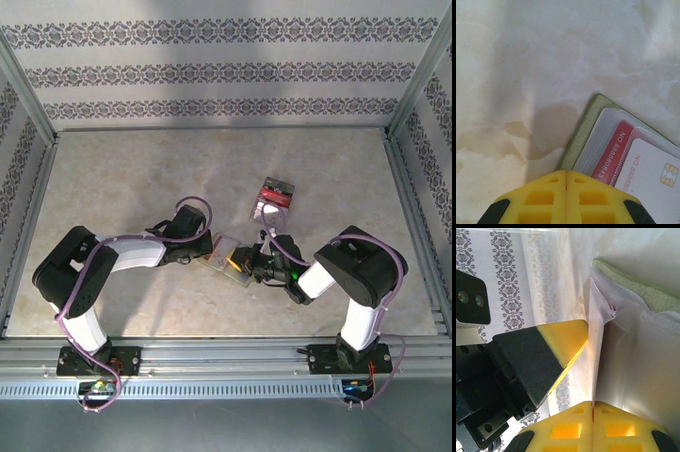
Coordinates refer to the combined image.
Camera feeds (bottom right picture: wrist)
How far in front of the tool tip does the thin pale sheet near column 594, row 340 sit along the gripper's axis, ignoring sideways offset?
approximately 2.2 in
